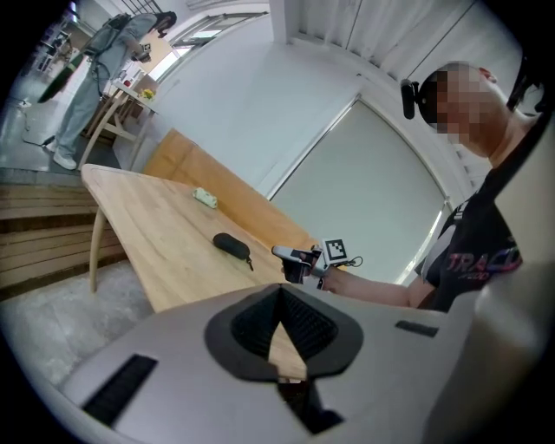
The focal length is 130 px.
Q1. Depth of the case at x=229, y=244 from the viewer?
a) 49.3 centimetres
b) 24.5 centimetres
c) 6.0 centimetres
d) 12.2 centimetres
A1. a) 49.3 centimetres

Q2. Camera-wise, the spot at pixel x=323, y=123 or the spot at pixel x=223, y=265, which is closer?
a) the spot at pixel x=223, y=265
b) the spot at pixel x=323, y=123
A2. a) the spot at pixel x=223, y=265

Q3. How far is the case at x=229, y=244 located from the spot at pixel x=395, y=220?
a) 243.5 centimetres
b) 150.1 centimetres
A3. b) 150.1 centimetres

